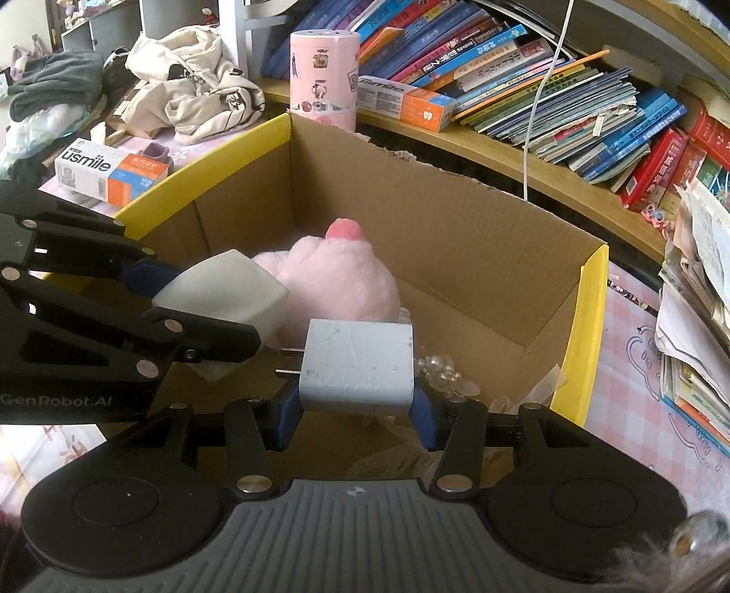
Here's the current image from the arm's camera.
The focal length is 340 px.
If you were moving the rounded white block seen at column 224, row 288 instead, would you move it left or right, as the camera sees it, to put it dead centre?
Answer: Right
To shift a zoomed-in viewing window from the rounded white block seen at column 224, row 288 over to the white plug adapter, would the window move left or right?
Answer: Right
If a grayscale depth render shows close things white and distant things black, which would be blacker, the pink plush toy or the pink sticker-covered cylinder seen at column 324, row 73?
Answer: The pink sticker-covered cylinder
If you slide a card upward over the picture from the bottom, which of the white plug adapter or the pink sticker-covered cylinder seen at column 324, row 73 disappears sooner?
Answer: The white plug adapter
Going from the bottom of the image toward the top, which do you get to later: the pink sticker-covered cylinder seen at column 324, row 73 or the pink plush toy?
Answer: The pink sticker-covered cylinder
